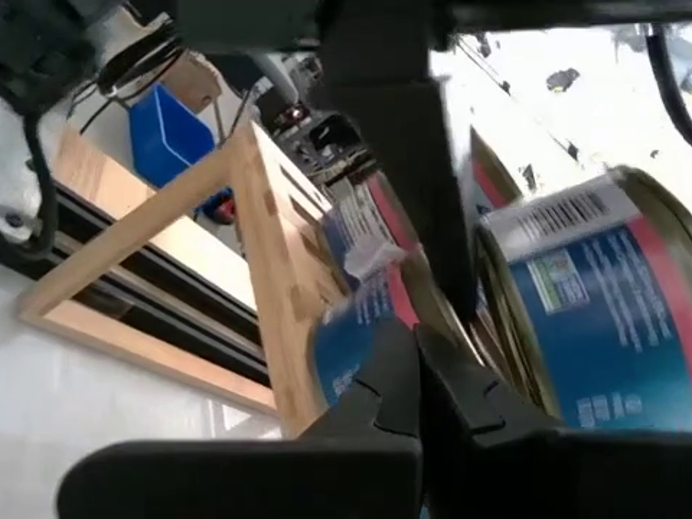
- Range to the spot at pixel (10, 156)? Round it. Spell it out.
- eleven inches
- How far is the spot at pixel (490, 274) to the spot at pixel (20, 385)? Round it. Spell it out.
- nine inches
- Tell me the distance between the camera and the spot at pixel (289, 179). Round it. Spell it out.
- eight inches
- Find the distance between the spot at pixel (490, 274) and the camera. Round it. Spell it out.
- five inches
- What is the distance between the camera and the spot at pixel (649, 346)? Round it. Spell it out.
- four inches
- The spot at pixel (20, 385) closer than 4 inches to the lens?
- no
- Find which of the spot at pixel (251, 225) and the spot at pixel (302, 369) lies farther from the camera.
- the spot at pixel (251, 225)
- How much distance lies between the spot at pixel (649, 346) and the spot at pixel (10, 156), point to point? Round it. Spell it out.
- thirteen inches
